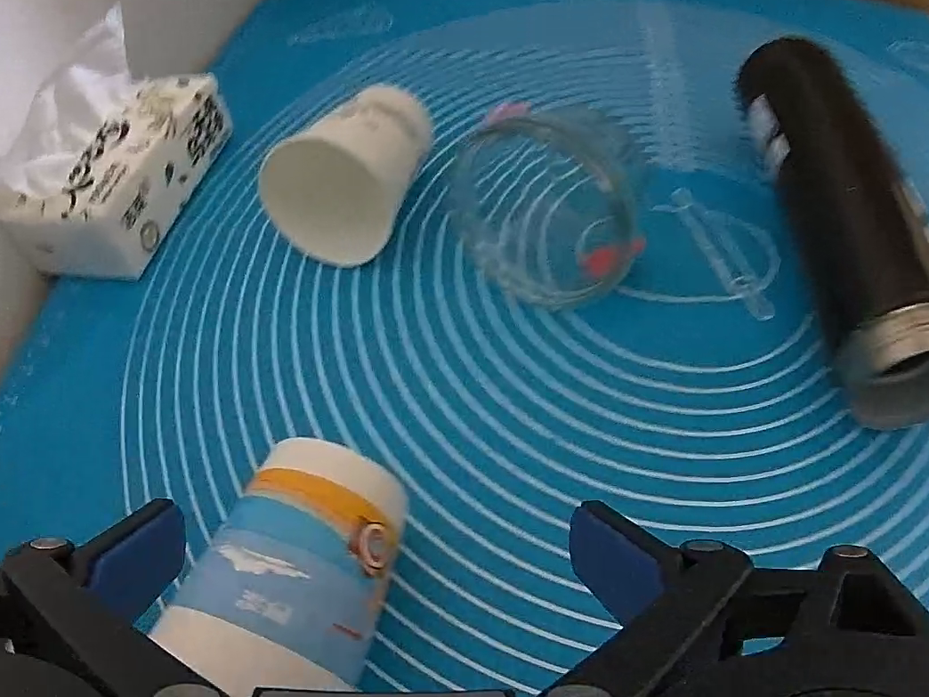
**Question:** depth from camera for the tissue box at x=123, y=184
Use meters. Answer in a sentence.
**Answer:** Seen from the camera, the tissue box at x=123, y=184 lies at a depth of 0.324m.

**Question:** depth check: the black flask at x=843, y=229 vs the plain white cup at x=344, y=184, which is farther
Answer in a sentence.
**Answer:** Of the pair the black flask at x=843, y=229 and the plain white cup at x=344, y=184, the one farther out is the plain white cup.

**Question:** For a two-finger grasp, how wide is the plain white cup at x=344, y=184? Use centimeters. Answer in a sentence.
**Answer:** The breadth of the plain white cup at x=344, y=184 is about 6.2cm.

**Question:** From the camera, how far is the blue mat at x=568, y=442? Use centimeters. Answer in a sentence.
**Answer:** From the viewpoint of this photo, the blue mat at x=568, y=442 is 24.7cm away.

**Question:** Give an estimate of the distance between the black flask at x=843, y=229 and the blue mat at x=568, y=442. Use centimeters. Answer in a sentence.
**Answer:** A string stretched from the black flask at x=843, y=229 to the blue mat at x=568, y=442 would measure 14.1cm.

